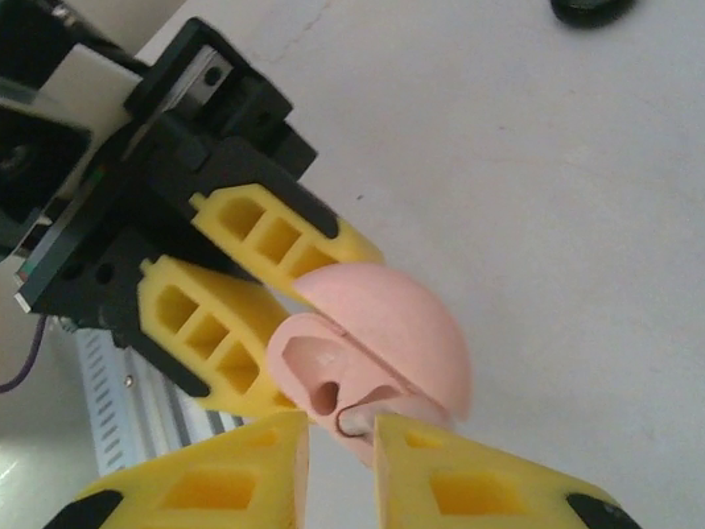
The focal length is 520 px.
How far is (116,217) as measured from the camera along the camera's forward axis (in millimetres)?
143

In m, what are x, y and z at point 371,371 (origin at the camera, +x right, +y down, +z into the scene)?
(0.004, 0.024, 0.115)

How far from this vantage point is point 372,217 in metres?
0.335

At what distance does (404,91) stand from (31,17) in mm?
291

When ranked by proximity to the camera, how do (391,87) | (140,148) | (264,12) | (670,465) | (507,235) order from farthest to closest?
(264,12), (391,87), (507,235), (670,465), (140,148)

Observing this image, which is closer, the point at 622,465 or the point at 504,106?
the point at 622,465

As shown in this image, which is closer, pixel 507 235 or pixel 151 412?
pixel 507 235

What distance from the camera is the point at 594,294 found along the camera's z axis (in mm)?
254

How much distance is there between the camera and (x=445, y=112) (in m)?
0.332

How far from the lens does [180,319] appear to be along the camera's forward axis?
0.459 feet

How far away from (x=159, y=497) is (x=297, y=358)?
63mm

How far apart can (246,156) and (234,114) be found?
0.035 m

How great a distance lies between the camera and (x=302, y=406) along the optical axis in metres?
0.120

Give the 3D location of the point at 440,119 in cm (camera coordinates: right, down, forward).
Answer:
(5.6, -9.4, 33.3)

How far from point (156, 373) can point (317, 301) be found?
322 millimetres

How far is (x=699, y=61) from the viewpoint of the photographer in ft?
0.867

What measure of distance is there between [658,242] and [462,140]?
0.124m

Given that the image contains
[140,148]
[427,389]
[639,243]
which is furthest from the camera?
[639,243]

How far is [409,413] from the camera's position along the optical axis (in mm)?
109

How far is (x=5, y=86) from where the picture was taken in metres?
0.090

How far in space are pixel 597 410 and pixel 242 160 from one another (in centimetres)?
19.7

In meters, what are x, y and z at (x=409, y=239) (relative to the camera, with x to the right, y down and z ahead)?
(0.035, -0.015, 0.315)
